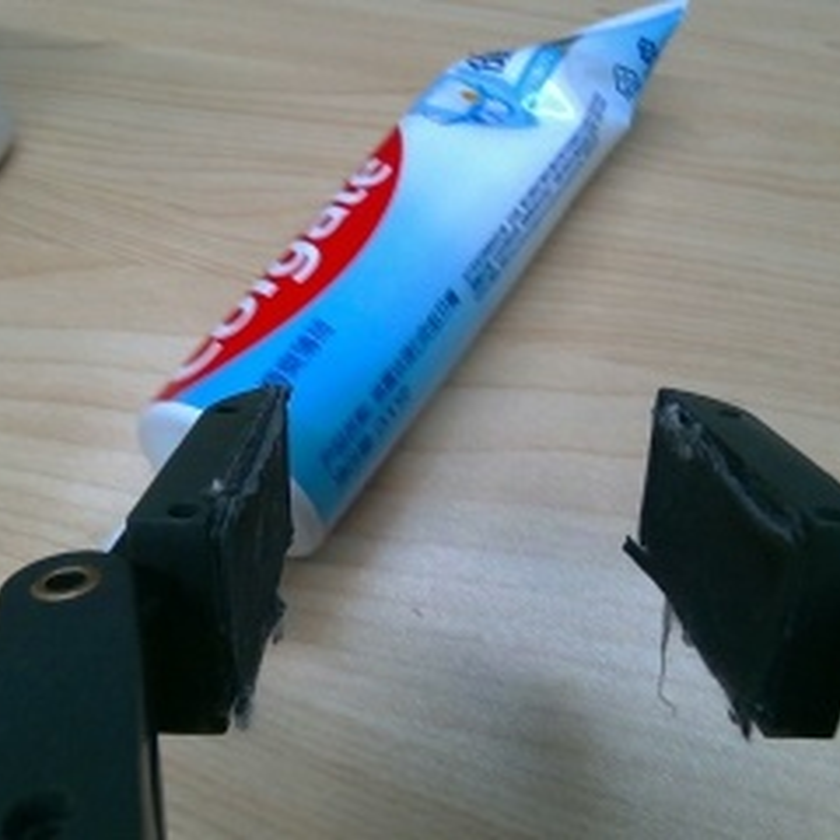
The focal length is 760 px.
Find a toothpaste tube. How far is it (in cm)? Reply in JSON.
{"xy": [351, 327], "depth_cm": 13.4}
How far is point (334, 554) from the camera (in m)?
0.15
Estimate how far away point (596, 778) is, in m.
0.12
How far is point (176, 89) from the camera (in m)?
0.24
